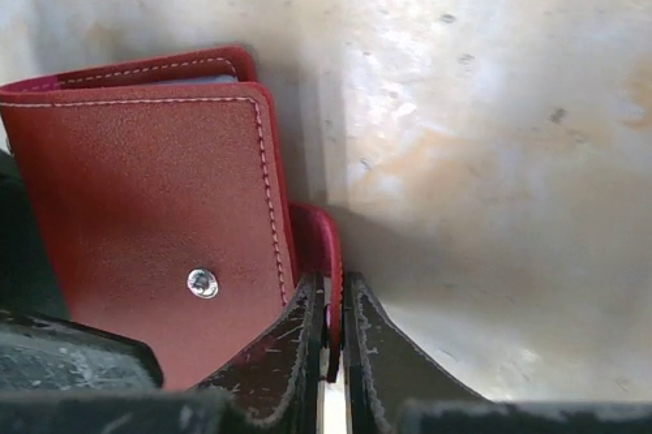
The gap from the gripper tips to the wallet is around forty-two millimetres.
